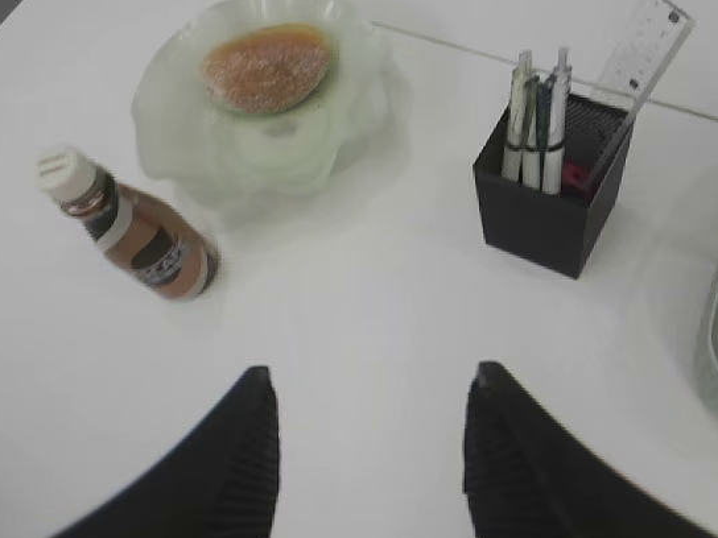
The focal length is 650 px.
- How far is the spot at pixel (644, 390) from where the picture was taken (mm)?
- 416 millimetres
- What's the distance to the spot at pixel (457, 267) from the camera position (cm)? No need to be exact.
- 48 centimetres
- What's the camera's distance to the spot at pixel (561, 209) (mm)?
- 372 millimetres
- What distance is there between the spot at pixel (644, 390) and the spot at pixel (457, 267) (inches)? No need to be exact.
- 6 inches
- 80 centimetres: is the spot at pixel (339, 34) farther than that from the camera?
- nope
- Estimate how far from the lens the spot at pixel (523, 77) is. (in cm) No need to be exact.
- 37 centimetres
